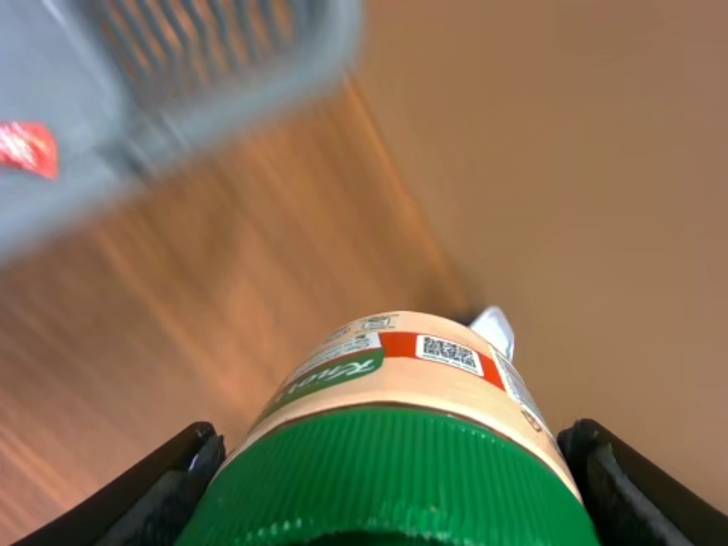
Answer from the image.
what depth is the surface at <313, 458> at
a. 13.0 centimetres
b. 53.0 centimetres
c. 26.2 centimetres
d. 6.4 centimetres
d

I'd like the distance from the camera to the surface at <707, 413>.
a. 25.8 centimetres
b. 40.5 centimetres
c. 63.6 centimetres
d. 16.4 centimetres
c

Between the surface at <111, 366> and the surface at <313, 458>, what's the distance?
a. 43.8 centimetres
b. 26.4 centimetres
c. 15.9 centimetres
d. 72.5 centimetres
a

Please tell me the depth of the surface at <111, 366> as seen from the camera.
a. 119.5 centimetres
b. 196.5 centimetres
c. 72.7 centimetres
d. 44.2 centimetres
d

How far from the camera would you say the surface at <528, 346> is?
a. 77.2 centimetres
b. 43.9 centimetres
a

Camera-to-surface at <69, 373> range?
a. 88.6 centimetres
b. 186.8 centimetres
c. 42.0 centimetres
c

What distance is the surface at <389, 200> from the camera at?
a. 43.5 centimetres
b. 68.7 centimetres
b

